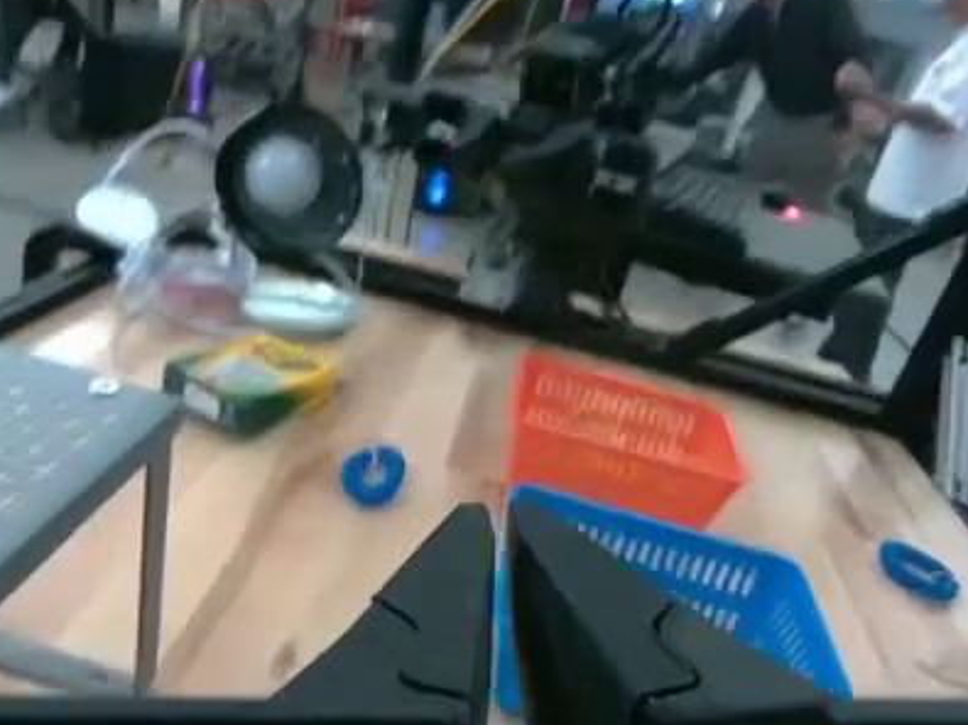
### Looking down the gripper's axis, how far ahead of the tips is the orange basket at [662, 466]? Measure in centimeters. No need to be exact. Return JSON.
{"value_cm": 33}

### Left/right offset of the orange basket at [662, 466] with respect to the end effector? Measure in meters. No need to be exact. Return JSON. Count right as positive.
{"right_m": 0.13}

